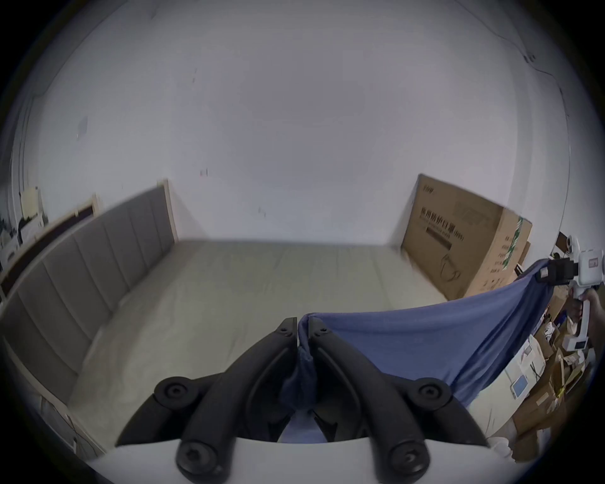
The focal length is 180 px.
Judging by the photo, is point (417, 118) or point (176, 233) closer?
point (417, 118)

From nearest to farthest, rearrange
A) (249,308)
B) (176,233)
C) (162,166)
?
(249,308)
(162,166)
(176,233)

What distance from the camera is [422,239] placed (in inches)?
35.70

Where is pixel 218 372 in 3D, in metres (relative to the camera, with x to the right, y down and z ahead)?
(-0.226, 0.346, 0.361)

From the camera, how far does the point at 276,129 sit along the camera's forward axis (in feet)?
2.538

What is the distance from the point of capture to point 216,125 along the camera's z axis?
730 mm

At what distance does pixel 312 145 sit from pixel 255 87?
43.6 centimetres

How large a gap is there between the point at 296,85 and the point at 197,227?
98.0 centimetres

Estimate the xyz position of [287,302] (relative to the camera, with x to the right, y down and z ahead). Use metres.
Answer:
(-0.056, 0.217, 0.627)

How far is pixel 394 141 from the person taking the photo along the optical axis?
812 mm

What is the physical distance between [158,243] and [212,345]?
69.4 cm

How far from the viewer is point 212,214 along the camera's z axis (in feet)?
3.142

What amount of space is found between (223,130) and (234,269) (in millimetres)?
709

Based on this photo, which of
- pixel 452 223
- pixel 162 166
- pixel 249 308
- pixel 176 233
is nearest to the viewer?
pixel 249 308

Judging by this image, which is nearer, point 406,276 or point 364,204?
point 406,276

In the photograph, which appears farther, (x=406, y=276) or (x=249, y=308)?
(x=406, y=276)

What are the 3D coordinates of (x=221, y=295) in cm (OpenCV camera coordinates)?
(-31.2, 20.2, 62.1)

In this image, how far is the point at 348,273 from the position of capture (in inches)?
31.86

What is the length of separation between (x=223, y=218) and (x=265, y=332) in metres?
0.722

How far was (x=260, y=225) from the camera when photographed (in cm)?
101.0

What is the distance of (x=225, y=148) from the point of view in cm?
79.6

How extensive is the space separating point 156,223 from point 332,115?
108.1 centimetres

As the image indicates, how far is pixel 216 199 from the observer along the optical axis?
36.32 inches
